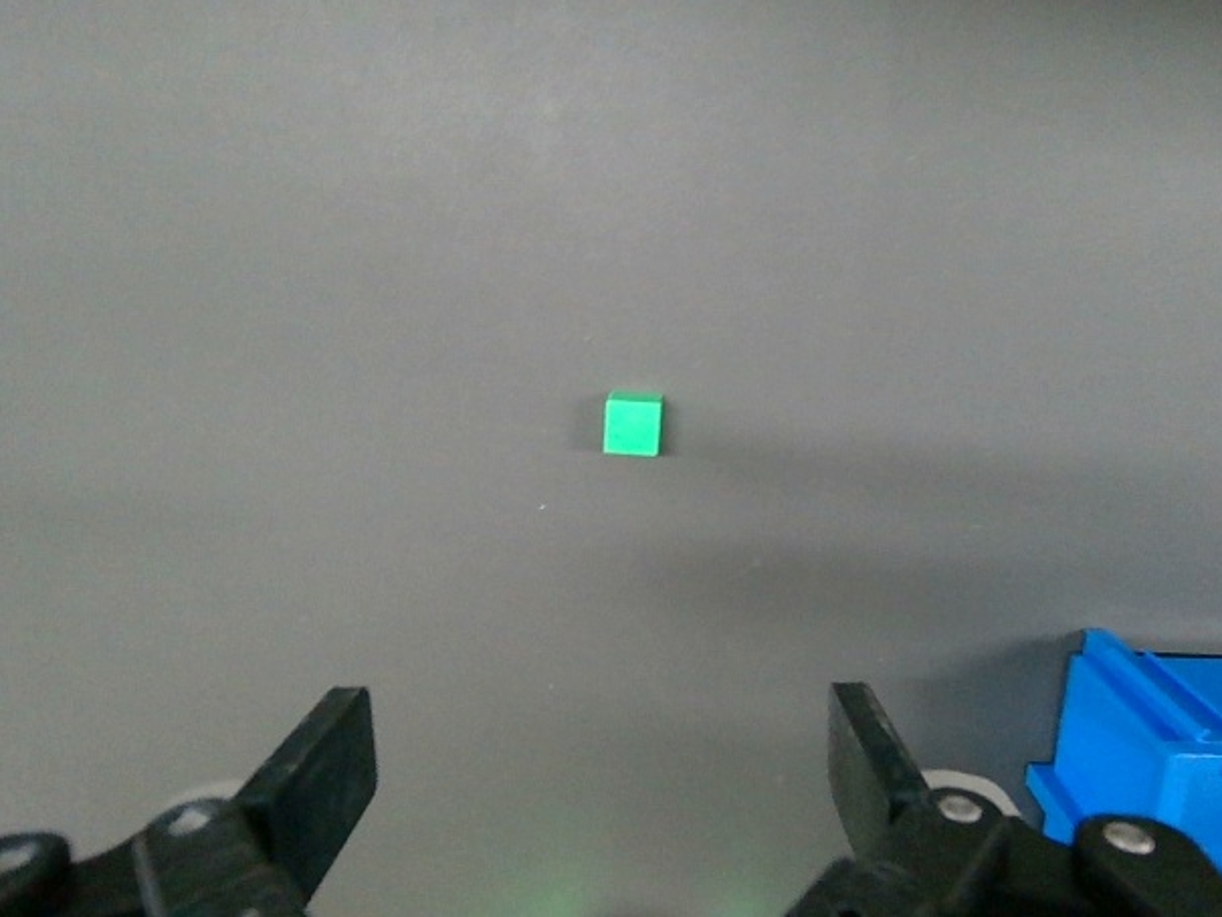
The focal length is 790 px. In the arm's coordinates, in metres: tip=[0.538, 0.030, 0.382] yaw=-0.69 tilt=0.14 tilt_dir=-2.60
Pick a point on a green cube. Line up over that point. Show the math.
Green cube: pixel (635, 413)
Where the gripper would land: (661, 417)
Offset right in the picture ≈ -0.017 m
Offset up in the picture ≈ 0.004 m
Picture right, in the arm's axes = (cos(yaw), sin(yaw)) = (cos(-0.69), sin(-0.69)) = (0.771, -0.637)
Picture up, in the arm's axes = (-sin(yaw), cos(yaw)) = (0.637, 0.771)
Move = offset right · picture right + offset up · picture up = -0.017 · (0.771, -0.637) + 0.004 · (0.637, 0.771) = (-0.011, 0.014) m
Target = tip + move = (0.538, 0.030) + (-0.011, 0.014) = (0.527, 0.044) m
Length of the move = √((-0.011)² + 0.014²) = 0.018 m
Lined up to begin with (within 0.02 m)? 0.018 < 0.02, so yes
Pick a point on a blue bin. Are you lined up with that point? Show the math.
Blue bin: pixel (1174, 740)
Where the gripper would land: (661, 417)
Offset right in the picture ≈ 0.300 m
Offset up in the picture ≈ -0.181 m
Picture right, in the arm's axes = (cos(yaw), sin(yaw)) = (cos(-0.69), sin(-0.69)) = (0.771, -0.637)
Picture up, in the arm's axes = (-sin(yaw), cos(yaw)) = (0.637, 0.771)
Move = offset right · picture right + offset up · picture up = 0.300 · (0.771, -0.637) + (-0.181) · (0.637, 0.771) = (0.116, -0.331) m
Target = tip + move = (0.538, 0.030) + (0.116, -0.331) = (0.654, -0.301) m
Length of the move = √(0.116² + (-0.331)²) = 0.351 m
Lined up (within 0.02 m)? 0.351 ≥ 0.02, so no
